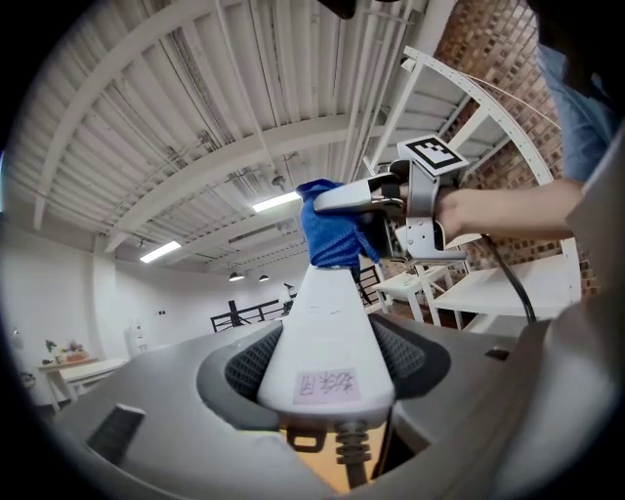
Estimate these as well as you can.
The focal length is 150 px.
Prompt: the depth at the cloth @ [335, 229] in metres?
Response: 0.17

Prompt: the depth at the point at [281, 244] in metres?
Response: 4.20

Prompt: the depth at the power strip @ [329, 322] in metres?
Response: 0.10

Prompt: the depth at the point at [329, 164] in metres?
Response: 2.43

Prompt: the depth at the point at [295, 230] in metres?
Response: 4.19

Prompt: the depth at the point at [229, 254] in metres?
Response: 4.14

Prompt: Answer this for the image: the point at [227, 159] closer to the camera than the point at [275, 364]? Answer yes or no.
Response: No

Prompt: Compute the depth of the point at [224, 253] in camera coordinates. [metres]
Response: 4.03

